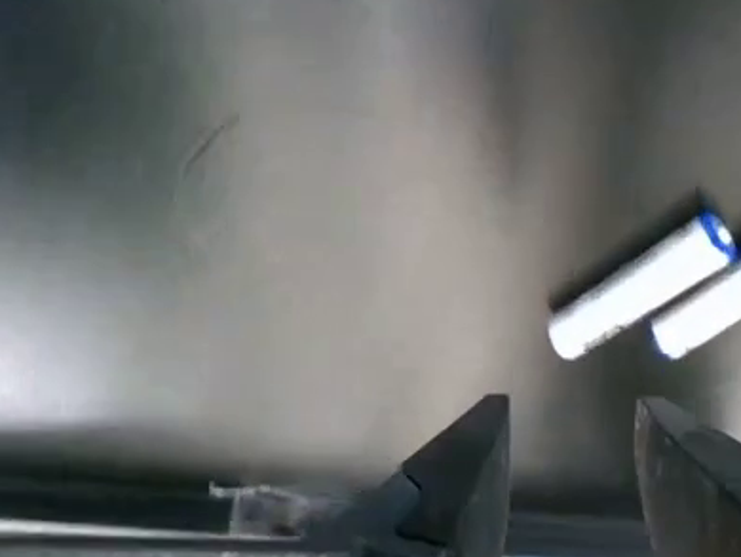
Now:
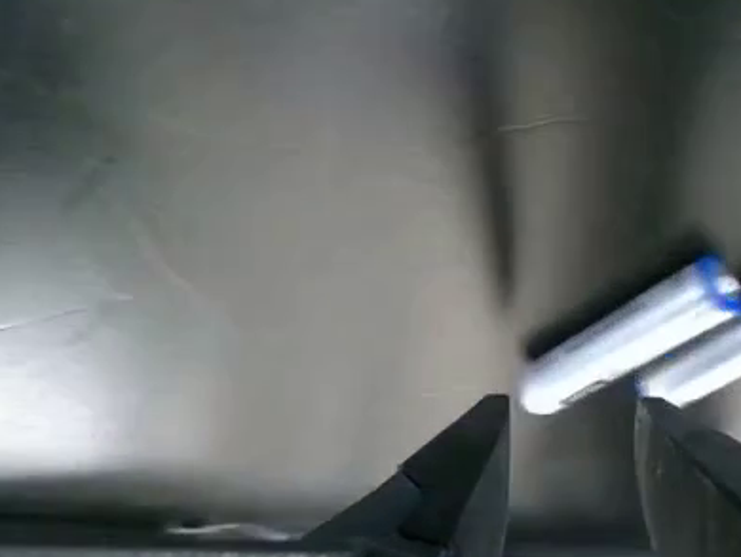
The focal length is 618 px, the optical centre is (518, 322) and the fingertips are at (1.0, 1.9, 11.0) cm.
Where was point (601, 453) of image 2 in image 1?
[611, 408]
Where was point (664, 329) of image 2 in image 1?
[670, 276]
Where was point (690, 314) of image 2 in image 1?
[693, 261]
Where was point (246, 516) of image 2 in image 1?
[280, 474]
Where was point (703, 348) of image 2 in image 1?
[703, 296]
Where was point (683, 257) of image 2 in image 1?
[687, 212]
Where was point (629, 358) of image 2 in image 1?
[642, 304]
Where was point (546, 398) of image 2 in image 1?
[570, 343]
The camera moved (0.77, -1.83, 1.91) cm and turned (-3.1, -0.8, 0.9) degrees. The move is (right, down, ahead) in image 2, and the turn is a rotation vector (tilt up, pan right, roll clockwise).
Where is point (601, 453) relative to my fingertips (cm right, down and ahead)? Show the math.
In image 1: (611, 408)
Lens distortion: small
Corrected for the turn = (611, 408) rotated by (3.1, 0.8, -0.9) degrees = (620, 373)
Disparity in y = 373 - 453 = -80 px
Pixels from centre = 373 - 322 = 51 px
Depth = (focal length · move down - pixels from centre · move ahead) / disparity = (618 · (-1.83) - 51 · 1.91) / (-80) = (-1130.94 - 97.41) / (-80) = -1228.35 / (-80) = 15.4 cm
Right of the camera = (x - centre x) · depth / focal length = (601 - 518) · 15.4 / 618 = 2.1 cm
Down from the camera = (y - centre y) · depth / focal length = (453 - 322) · 15.4 / 618 = 3.3 cm
From the fingertips = (right, down, depth) - fingertips = (2.1, 3.3, 15.4) - (1.0, 1.9, 11.0) = (1.1, 1.4, 4.4) cm
Between the fingers? no
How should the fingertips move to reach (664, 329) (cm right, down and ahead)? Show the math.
In image 1: (670, 276)
Lens distortion: small
Corrected for the turn = (670, 276) rotated by (3.1, 0.8, -0.9) degrees = (679, 240)
Disparity in y = 240 - 329 = -89 px
Pixels from centre = 240 - 322 = -82 px
Depth = (focal length · move down - pixels from centre · move ahead) / disparity = (618 · (-1.83) - (-82) · 1.91) / (-89) = (-1130.94 - (-156.62)) / (-89) = -974.32 / (-89) = 10.9 cm
Right of the camera = (x - centre x) · depth / focal length = (664 - 518) · 10.9 / 618 = 2.6 cm
Down from the camera = (y - centre y) · depth / focal length = (329 - 322) · 10.9 / 618 = 0.1 cm
From the fingertips = (right, down, depth) - fingertips = (2.6, 0.1, 10.9) - (1.0, 1.9, 11.0) = (1.6, -1.8, -0.1) cm
Between the fingers? maybe
